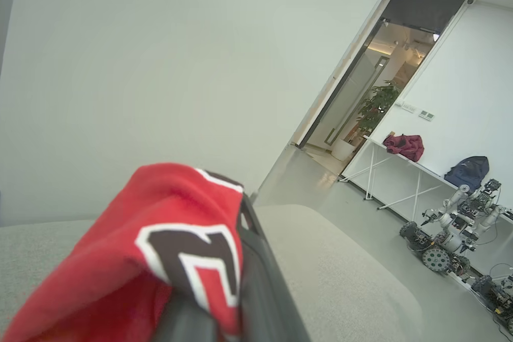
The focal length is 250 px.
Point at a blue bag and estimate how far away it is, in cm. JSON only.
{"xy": [466, 172], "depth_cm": 254.3}
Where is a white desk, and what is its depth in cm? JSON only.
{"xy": [435, 176], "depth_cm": 277.8}
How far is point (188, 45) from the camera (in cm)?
58.6
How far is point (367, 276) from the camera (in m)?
0.66
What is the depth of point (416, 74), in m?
2.93
